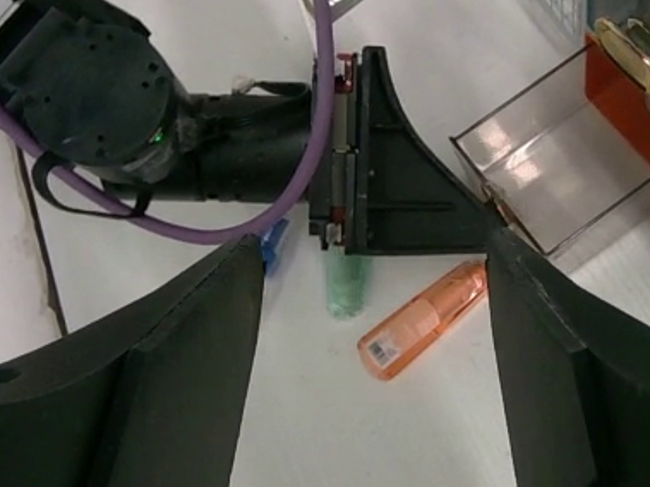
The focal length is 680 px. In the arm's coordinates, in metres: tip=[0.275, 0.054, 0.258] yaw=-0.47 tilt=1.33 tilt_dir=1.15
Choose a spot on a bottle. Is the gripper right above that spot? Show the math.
Bottle: at (419, 323)
Where the gripper would land: (481, 388)
Error right in the picture ~ -0.031 m
Error up in the picture ~ 0.034 m
Picture right, in the arm's axes = (cos(yaw), sin(yaw)) = (cos(-0.47), sin(-0.47)) = (0.892, -0.453)
Picture up, in the arm's axes = (-sin(yaw), cos(yaw)) = (0.453, 0.892)
Move = error right * picture right + error up * picture up = -0.031 * (0.892, -0.453) + 0.034 * (0.453, 0.892) = (-0.012, 0.044) m
Goal = tip + move = (0.275, 0.054) + (-0.012, 0.044) = (0.263, 0.098) m
Length of the move = sqrt((-0.012)**2 + 0.044**2) = 0.046 m
Lined up (within 0.02 m)? 0.046 >= 0.02, so no
